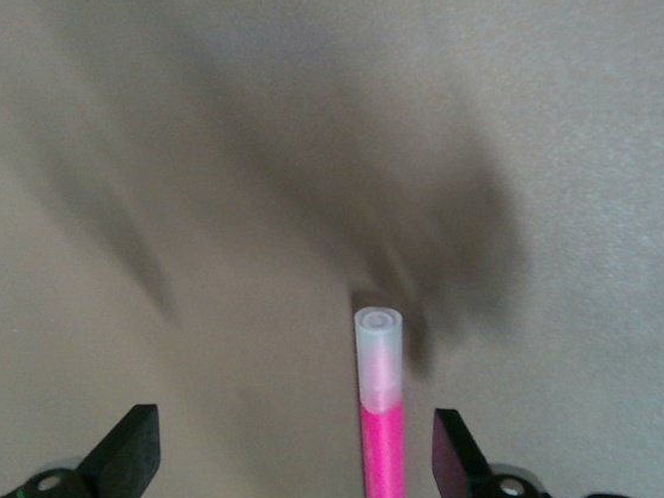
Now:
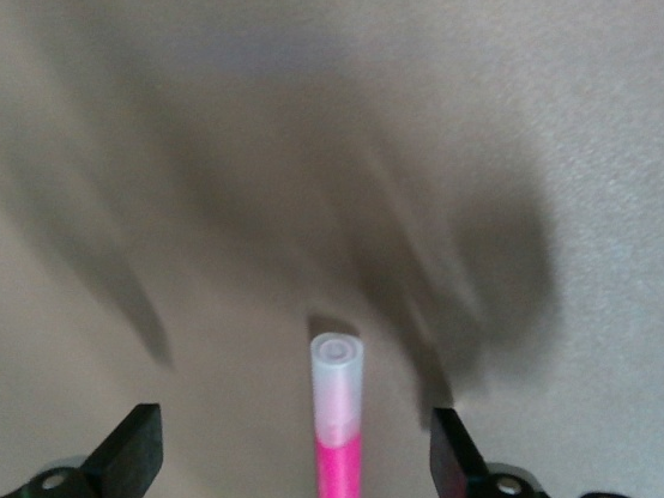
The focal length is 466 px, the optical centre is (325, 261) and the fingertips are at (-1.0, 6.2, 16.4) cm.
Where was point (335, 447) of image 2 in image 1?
[379, 413]
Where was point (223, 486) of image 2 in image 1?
[273, 468]
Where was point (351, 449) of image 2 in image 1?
[394, 415]
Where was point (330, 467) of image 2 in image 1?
[375, 434]
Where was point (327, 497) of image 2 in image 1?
[374, 466]
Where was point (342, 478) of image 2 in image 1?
[386, 446]
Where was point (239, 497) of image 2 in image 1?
[287, 478]
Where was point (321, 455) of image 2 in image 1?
[367, 421]
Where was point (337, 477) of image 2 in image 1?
[382, 444]
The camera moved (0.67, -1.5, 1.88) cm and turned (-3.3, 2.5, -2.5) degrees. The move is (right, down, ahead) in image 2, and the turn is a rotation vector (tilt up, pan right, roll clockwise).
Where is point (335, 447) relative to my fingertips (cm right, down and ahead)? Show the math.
Match in image 1: (379, 413)
Lens distortion: small
Corrected for the turn = (379, 413) rotated by (3.3, -2.5, 2.5) degrees = (352, 385)
Parallax in y = 385 - 447 = -62 px
Pixels from centre = 385 - 261 = 124 px
Depth = (focal length * move down - pixels from centre * move ahead) / parallax = (466 * (-1.5) - 124 * 1.88) / (-62) = (-699 - 233.12) / (-62) = -932.12 / (-62) = 15.0 cm
Right of the camera = (x - centre x) * depth / focal length = (335 - 325) * 15.0 / 466 = 0.3 cm
Down from the camera = (y - centre y) * depth / focal length = (447 - 261) * 15.0 / 466 = 6.0 cm
Offset = (right, down, depth) - fingertips = (0.3, 6.0, 15.0) - (-1.0, 6.2, 16.4) = (1.3, -0.2, -1.4) cm
Between the fingers? yes
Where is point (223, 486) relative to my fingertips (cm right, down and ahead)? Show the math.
Match in image 1: (273, 468)
Lens distortion: small
Corrected for the turn = (273, 468) rotated by (3.3, -2.5, 2.5) degrees = (245, 435)
Parallax in y = 435 - 486 = -51 px
Pixels from centre = 435 - 261 = 174 px
Depth = (focal length * move down - pixels from centre * move ahead) / parallax = (466 * (-1.5) - 174 * 1.88) / (-51) = (-699 - 327.12) / (-51) = -1026.12 / (-51) = 20.1 cm
Right of the camera ≈ -4.5 cm
Down from the camera ≈ 9.9 cm
Offset = (right, down, depth) - fingertips = (-4.5, 9.9, 20.1) - (-1.0, 6.2, 16.4) = (-3.5, 3.7, 3.7) cm
Between the fingers? no
